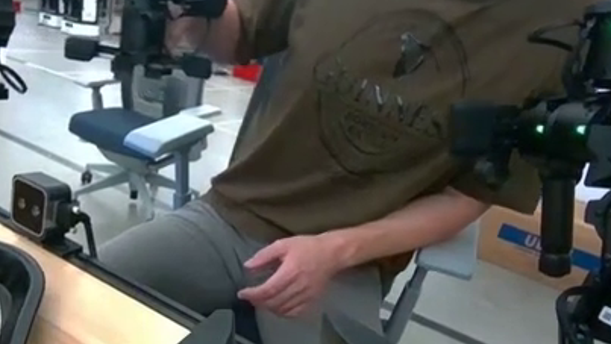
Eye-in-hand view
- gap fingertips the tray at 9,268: 12.0 inches
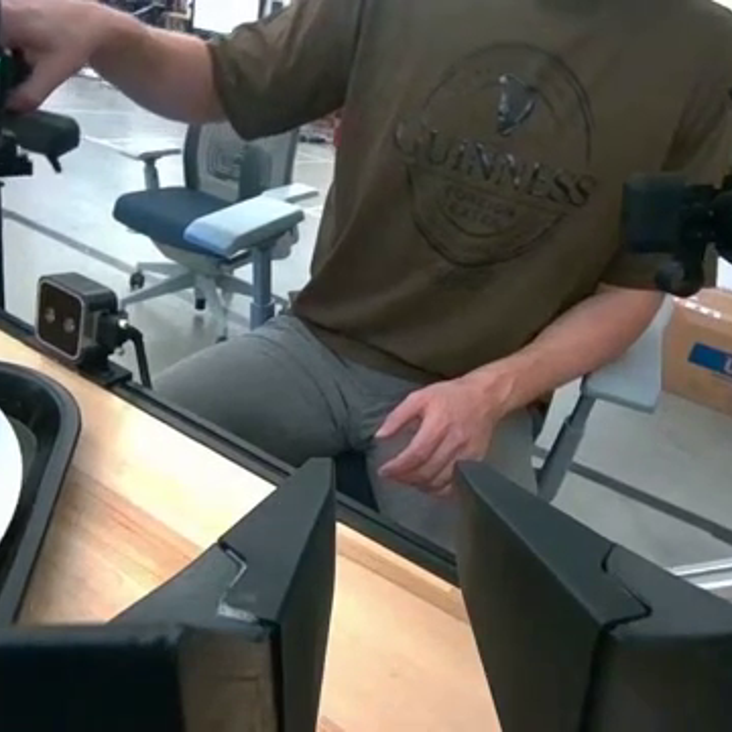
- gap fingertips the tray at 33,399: 12.1 inches
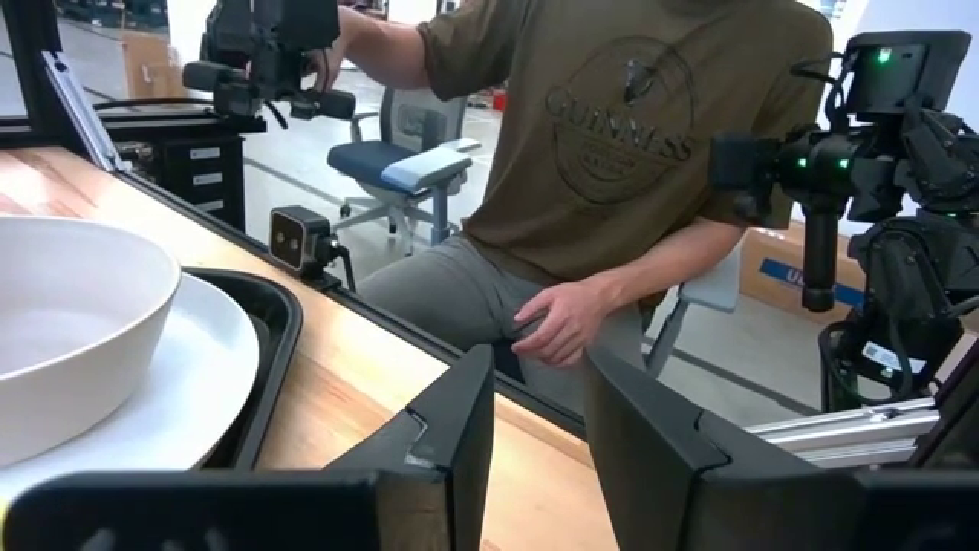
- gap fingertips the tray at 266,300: 12.1 inches
